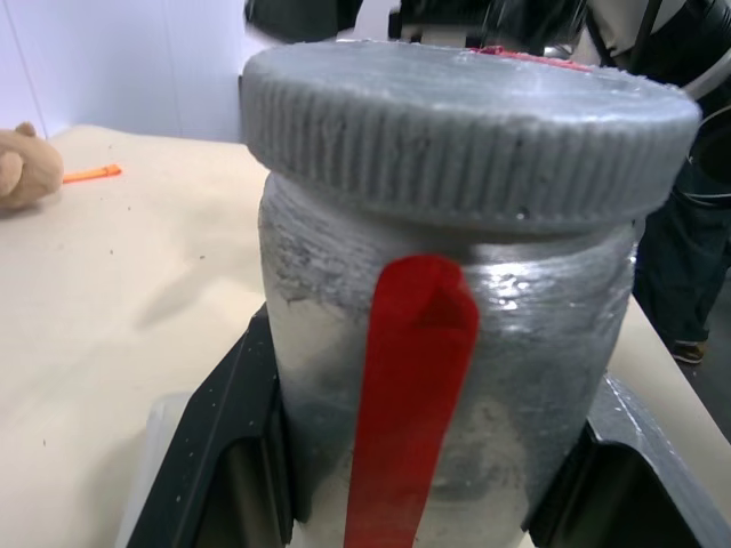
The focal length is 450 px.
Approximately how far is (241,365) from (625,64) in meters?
0.296

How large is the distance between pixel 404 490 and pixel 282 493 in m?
0.018

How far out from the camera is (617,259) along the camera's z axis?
5.6 centimetres

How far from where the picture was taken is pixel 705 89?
0.253 m

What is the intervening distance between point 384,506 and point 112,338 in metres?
0.348

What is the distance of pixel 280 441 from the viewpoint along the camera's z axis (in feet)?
0.205

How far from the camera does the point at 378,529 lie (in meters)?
0.063

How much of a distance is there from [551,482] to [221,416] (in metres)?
0.047

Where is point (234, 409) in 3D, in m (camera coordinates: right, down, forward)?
(-0.017, 0.018, 0.061)

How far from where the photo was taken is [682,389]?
1.084 feet

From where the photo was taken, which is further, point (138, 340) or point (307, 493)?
point (138, 340)

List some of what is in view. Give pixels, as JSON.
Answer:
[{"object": "round grey ribbed lid", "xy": [463, 115]}]

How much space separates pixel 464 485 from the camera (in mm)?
59

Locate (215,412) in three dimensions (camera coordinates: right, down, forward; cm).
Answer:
(-2.0, 1.8, 6.0)

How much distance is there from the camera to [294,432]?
6.3 centimetres

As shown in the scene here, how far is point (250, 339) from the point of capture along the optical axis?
71 millimetres
